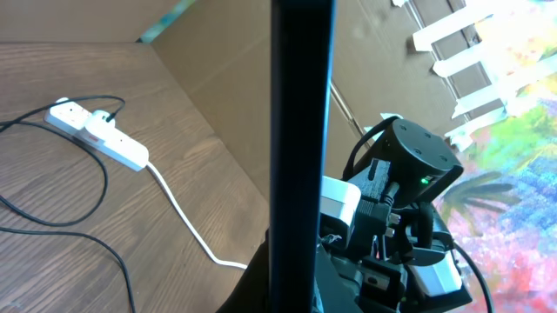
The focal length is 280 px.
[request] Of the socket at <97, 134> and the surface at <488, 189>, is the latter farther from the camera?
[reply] yes
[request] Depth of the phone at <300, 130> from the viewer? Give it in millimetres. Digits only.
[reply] 52
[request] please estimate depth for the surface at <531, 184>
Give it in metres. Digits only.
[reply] 0.93
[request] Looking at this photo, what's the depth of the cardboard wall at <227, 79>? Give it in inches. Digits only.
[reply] 38
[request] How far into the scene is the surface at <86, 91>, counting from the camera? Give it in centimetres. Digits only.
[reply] 64
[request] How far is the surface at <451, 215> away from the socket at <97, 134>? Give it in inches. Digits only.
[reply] 44
